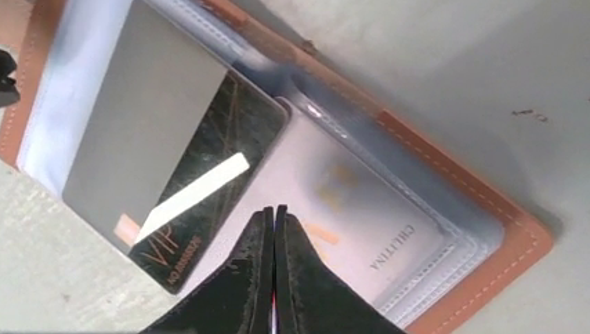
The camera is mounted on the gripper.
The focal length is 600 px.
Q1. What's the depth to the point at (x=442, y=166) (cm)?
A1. 16.0 cm.

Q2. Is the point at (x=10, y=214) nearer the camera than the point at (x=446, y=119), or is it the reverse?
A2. The point at (x=446, y=119).

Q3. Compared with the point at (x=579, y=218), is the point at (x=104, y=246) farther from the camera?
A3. Yes.

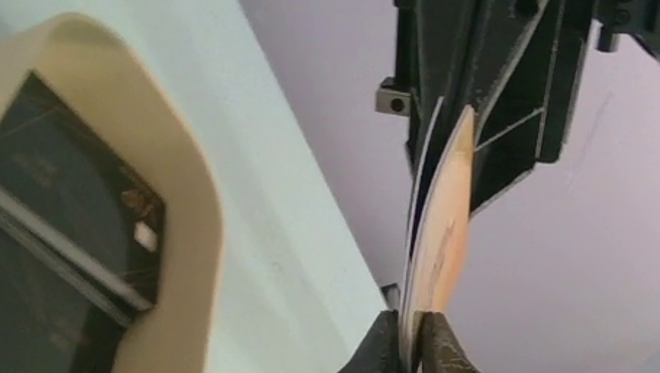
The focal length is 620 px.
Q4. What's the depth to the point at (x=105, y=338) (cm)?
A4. 21.9 cm.

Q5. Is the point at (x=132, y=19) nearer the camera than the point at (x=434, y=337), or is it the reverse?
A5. The point at (x=434, y=337).

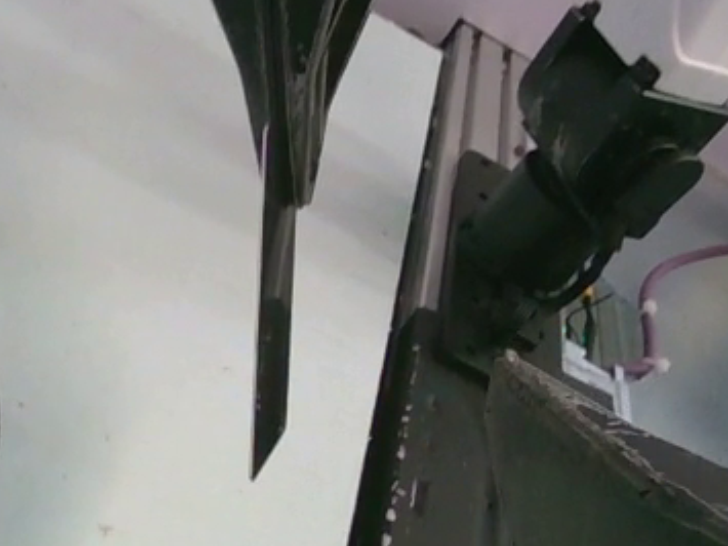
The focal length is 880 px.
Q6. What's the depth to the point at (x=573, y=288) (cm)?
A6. 49.2 cm.

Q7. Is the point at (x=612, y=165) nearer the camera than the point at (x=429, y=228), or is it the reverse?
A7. The point at (x=612, y=165).

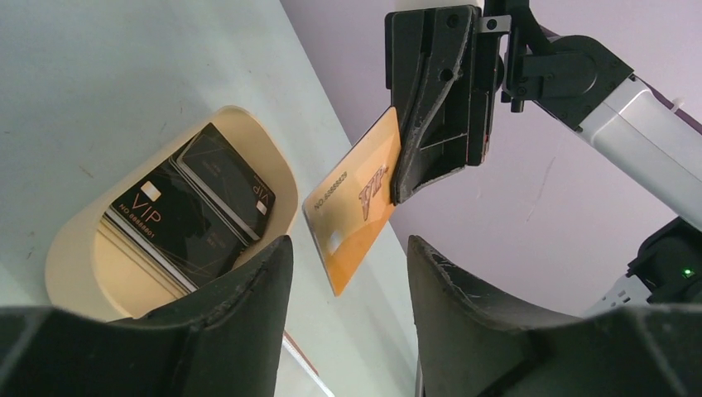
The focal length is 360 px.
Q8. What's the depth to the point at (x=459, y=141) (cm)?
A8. 23.9 cm.

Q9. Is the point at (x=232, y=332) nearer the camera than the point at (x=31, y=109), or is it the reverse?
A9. The point at (x=232, y=332).

